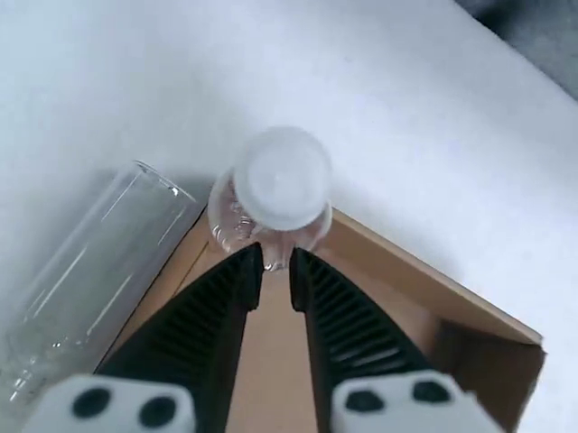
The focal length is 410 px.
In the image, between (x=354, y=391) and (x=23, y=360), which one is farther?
(x=23, y=360)

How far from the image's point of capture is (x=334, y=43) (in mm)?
264

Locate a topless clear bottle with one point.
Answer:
(87, 270)

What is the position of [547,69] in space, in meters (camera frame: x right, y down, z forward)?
(0.166, -0.098, 0.272)

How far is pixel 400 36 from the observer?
27.3 cm

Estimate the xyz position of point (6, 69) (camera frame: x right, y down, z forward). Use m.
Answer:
(-0.164, -0.083, 0.227)

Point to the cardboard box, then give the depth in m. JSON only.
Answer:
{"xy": [406, 280], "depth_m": 0.206}

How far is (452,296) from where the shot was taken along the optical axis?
0.629 ft

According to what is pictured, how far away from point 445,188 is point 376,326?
0.176 metres

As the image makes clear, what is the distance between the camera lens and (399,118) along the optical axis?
258mm

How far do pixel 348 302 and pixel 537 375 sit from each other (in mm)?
129

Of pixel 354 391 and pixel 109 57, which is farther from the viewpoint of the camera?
pixel 109 57

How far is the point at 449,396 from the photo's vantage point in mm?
76

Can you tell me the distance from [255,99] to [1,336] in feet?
0.594

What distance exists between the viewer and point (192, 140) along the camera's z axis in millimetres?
234

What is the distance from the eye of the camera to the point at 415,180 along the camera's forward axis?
24.9 cm

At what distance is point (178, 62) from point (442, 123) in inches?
6.63

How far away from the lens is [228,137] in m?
0.237
